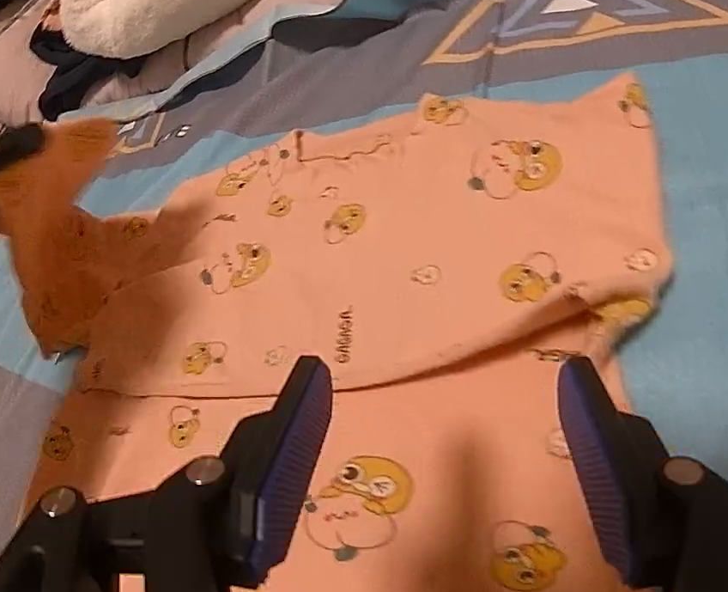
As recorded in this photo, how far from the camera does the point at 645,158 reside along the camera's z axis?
20.8cm

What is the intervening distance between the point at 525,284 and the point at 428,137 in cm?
13.5

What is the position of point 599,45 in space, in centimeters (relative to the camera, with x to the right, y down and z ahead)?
(15.4, -16.7, 29.7)

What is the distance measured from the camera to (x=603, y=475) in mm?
81

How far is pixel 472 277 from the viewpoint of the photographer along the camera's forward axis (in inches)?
8.56

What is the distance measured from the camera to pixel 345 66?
0.434 m

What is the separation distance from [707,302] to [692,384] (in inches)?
1.40

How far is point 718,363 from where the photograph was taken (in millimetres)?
156

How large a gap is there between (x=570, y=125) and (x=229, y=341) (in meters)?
0.209

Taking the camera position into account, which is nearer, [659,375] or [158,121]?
[659,375]

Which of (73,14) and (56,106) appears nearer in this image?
(73,14)

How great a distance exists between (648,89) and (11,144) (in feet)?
1.188

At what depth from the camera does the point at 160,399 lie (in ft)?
0.913

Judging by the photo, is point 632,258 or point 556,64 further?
point 556,64

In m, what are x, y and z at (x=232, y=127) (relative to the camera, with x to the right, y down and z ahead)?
(-0.117, -0.141, 0.429)

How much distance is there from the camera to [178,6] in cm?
50.4

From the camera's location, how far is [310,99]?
0.424 meters

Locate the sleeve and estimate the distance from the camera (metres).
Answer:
(63,234), 0.314 metres
